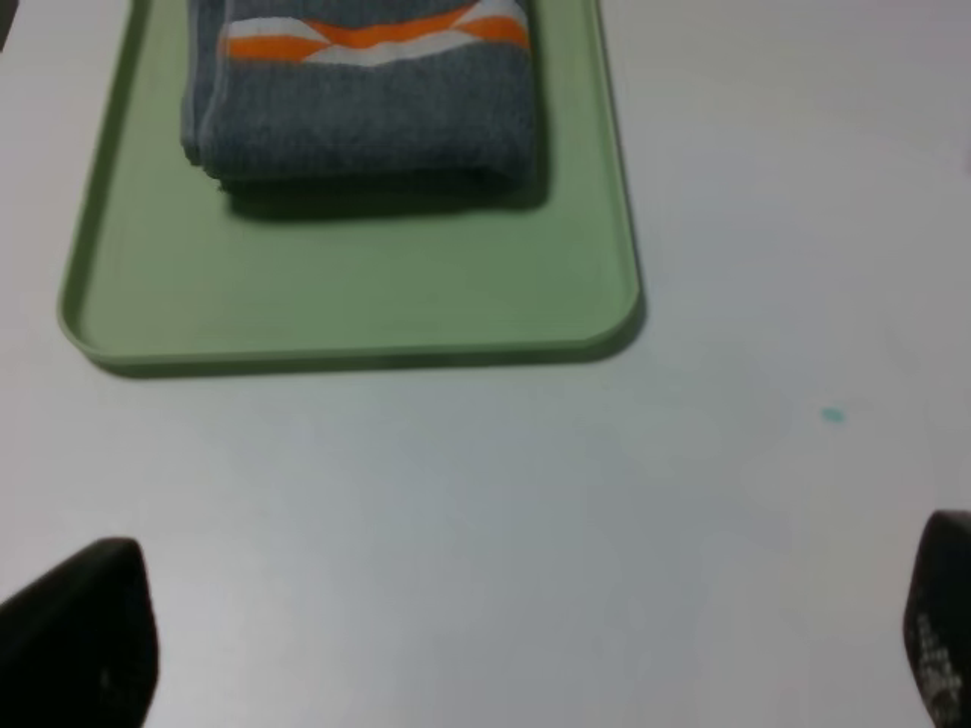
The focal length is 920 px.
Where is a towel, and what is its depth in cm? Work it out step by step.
Pixel: (305, 90)
Edges: (185, 91), (534, 91)
Apparent size = 534 - 185 = 349 px
Physical size ≈ 17.4 cm
Depth = focal length · physical size / apparent size = 920 · 17.4 / 349 = 45.9 cm
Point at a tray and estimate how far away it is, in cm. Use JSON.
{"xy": [193, 279], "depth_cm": 44.1}
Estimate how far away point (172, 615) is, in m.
0.36
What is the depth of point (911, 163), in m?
0.48
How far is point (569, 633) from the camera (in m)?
0.35
